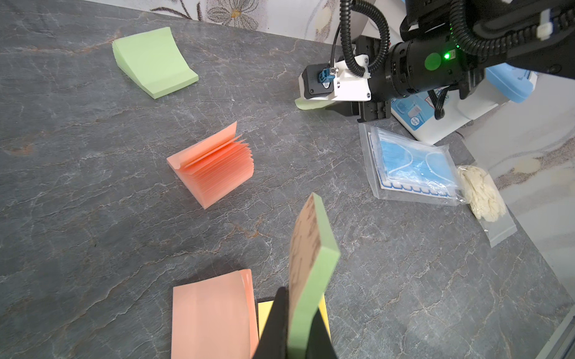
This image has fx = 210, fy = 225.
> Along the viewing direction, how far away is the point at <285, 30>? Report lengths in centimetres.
around 50.0 cm
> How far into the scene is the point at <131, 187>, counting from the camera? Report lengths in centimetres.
around 24.3 cm
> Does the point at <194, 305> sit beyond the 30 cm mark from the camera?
no
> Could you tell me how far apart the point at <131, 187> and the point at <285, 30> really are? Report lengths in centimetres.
around 46.1 cm
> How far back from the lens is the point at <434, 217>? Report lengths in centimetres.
around 38.1 cm
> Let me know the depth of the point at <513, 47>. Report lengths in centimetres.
around 16.5 cm
